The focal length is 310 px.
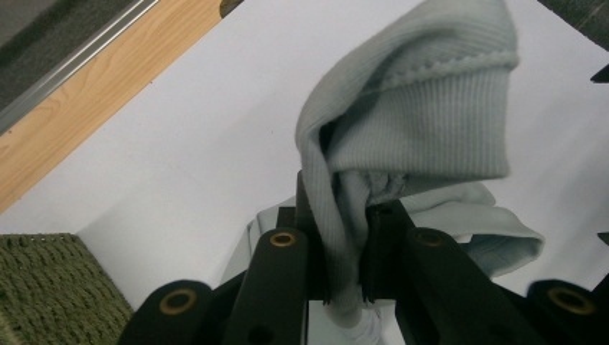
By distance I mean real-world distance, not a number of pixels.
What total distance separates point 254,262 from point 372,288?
3.4 cm

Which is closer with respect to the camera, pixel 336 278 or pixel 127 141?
pixel 336 278

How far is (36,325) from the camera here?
0.230 m

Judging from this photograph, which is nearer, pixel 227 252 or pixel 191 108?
pixel 227 252

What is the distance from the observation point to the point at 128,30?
0.401 m

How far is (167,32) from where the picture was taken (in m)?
0.398

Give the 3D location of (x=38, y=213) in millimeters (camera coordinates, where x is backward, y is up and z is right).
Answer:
(-349, -46, -301)

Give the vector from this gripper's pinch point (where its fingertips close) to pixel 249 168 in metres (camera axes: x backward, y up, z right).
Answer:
(-0.233, 0.012, -0.071)

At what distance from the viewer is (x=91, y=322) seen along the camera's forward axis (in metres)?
0.269

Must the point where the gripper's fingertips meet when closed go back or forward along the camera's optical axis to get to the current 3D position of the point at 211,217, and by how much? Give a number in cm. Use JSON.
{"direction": "forward", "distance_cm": 22.6}

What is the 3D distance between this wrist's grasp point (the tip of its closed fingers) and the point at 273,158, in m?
0.238

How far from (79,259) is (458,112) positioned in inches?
14.71

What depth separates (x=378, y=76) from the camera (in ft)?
0.249

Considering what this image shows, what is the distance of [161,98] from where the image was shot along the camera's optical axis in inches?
14.32

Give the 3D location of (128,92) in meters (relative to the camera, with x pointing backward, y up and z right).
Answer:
(-0.385, 0.100, -0.219)

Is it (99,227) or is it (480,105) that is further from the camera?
(99,227)

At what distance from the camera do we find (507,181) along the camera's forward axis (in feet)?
1.072

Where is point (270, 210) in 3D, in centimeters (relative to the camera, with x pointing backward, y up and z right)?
(-33.7, -4.1, -3.7)

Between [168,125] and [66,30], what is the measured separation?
103.3 centimetres

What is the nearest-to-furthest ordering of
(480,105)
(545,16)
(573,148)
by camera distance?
(480,105) < (573,148) < (545,16)

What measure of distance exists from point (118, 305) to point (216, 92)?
0.247m

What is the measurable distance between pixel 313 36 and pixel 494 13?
0.330m

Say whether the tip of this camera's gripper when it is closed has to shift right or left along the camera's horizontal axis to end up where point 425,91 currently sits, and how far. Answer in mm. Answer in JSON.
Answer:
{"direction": "right", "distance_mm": 18}

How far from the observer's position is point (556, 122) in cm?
33.5

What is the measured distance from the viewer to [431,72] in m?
0.069

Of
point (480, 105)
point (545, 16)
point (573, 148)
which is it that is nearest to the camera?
point (480, 105)
